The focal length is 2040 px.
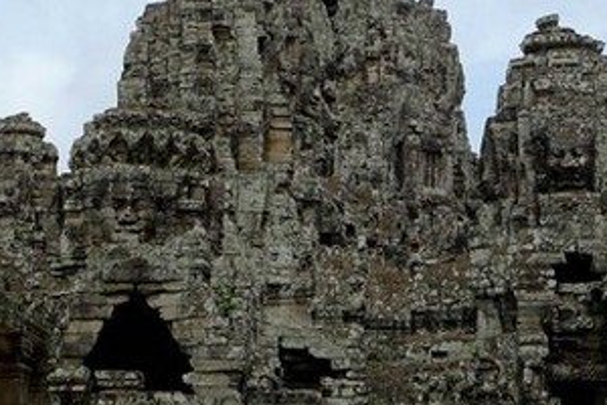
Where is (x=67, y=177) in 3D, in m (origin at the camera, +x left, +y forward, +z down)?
(2.96, 25.52, -0.32)

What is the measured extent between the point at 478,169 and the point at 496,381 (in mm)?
9356

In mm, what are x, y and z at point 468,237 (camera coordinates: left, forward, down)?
(-2931, 36252, 629)

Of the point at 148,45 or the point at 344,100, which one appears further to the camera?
the point at 344,100

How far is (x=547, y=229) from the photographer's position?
3095cm

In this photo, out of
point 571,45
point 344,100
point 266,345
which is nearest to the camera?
point 266,345

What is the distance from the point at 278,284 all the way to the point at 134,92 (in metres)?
4.69

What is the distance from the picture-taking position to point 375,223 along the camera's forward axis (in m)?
37.1

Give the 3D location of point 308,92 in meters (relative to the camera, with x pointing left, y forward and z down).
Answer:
(-0.10, 38.63, -2.09)

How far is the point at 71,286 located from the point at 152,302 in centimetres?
102

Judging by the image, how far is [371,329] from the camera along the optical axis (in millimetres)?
32730

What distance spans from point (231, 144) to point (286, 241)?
193 centimetres

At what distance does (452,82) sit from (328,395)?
710 inches

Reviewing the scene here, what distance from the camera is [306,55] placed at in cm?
3913

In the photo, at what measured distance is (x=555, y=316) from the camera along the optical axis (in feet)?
99.0

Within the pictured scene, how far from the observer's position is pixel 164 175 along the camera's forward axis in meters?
24.7

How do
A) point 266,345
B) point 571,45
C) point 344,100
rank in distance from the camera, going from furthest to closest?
1. point 344,100
2. point 571,45
3. point 266,345

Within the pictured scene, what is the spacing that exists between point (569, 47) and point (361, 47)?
9.91m

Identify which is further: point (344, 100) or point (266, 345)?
point (344, 100)

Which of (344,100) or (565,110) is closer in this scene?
(565,110)

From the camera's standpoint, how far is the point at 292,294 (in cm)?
3125

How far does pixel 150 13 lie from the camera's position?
34.4 m

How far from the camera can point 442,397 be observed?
29.6 m
